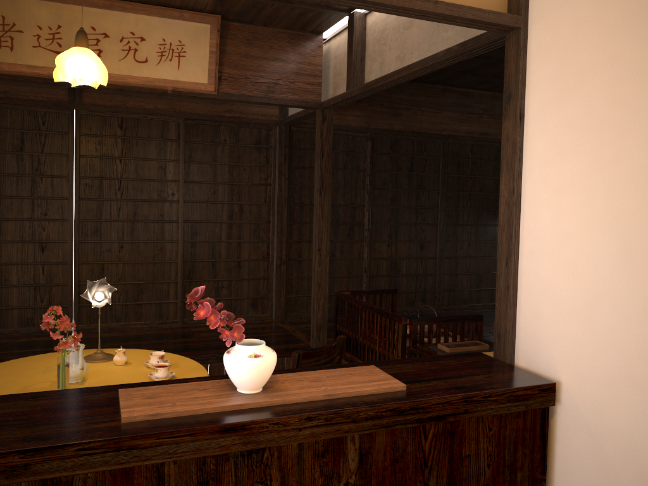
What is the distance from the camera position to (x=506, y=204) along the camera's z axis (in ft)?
8.24

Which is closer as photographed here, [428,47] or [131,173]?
[428,47]

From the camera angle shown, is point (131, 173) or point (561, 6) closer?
point (561, 6)

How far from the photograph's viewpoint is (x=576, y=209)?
2.19 meters

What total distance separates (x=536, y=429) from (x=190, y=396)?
135 cm

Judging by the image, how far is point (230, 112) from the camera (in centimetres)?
550

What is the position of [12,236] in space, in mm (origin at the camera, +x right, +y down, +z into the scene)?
(-2695, 89, 4861)

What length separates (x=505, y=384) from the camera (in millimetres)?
2189

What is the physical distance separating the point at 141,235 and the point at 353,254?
2.23 meters

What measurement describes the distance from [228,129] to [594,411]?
170 inches

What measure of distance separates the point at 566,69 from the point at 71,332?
457cm

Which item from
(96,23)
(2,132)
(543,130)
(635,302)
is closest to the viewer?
(635,302)

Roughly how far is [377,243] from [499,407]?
4.10 meters

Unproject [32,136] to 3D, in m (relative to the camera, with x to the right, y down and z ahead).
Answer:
(-2.54, -0.79, 4.88)

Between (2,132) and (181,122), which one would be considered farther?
(181,122)

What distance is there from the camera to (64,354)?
8.91ft

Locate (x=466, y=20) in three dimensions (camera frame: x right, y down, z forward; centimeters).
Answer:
(60, -87, 235)

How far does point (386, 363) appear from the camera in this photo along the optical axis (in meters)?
2.43

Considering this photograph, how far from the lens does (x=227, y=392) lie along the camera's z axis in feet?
6.41

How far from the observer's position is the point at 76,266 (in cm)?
504

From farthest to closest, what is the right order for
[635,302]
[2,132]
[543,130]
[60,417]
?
1. [2,132]
2. [543,130]
3. [635,302]
4. [60,417]

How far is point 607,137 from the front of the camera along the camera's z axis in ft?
6.74

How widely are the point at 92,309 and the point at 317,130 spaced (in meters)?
2.62
